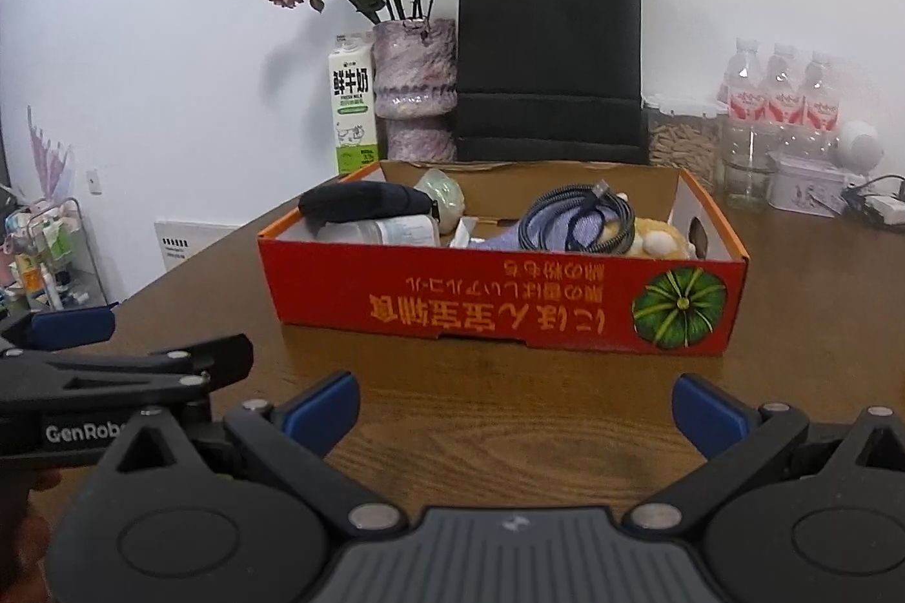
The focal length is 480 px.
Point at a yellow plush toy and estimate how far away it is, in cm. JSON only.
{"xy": [659, 244], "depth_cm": 34.4}
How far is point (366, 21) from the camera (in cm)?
73.1
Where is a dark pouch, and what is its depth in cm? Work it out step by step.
Location: (365, 204)
Edges: (364, 180), (369, 220)
Size in the image = √((369 − 364)² + (220 − 180)²) = 40 px
Real size ≈ 3.0 cm
Distance = focal length × real size / size in the image = 480 × 3.0 / 40 = 36.0 cm
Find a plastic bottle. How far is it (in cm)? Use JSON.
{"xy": [388, 231], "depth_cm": 35.0}
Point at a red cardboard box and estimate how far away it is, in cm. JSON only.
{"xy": [504, 307], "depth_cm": 29.3}
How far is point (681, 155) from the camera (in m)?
0.600
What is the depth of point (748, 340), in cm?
30.7
